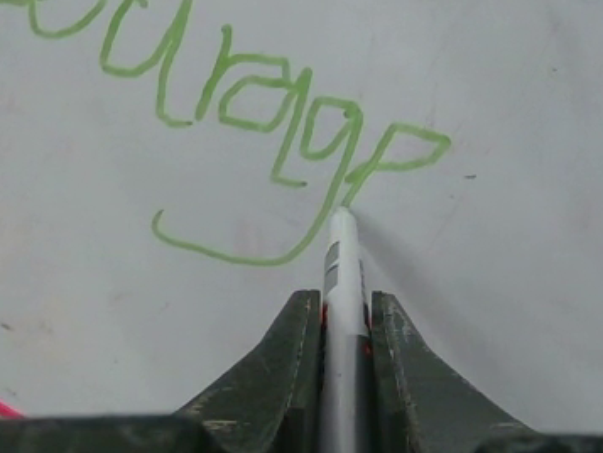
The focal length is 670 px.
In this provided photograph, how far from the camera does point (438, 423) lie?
0.080m

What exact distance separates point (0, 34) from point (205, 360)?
0.126 meters

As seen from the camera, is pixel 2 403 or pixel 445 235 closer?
pixel 445 235

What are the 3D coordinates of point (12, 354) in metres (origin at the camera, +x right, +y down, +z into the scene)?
(-0.113, 0.050, 0.268)

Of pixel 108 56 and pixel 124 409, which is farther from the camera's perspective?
pixel 124 409

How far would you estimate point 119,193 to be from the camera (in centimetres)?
22.5

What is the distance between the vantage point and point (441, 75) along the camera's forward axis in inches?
6.94

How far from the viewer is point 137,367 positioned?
0.833 ft

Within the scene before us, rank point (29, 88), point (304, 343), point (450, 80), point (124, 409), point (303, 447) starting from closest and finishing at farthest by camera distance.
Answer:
point (303, 447) < point (304, 343) < point (450, 80) < point (29, 88) < point (124, 409)

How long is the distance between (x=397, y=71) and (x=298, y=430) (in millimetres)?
123

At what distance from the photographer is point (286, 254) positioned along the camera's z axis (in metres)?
0.216

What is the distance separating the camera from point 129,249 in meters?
0.233

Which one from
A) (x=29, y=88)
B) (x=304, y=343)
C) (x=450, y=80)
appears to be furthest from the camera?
(x=29, y=88)

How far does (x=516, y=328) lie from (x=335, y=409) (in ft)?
0.382

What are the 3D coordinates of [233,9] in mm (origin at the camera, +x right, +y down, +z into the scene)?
(-19, -60, 187)

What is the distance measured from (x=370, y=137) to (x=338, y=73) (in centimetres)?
2.0

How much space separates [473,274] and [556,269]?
0.024m

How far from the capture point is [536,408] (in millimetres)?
211

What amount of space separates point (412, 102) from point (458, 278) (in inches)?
2.21

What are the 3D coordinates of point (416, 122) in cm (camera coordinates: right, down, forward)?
(3.2, -2.9, 18.4)

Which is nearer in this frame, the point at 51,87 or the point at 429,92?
the point at 429,92

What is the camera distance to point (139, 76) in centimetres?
20.5

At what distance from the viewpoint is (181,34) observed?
19.5 cm
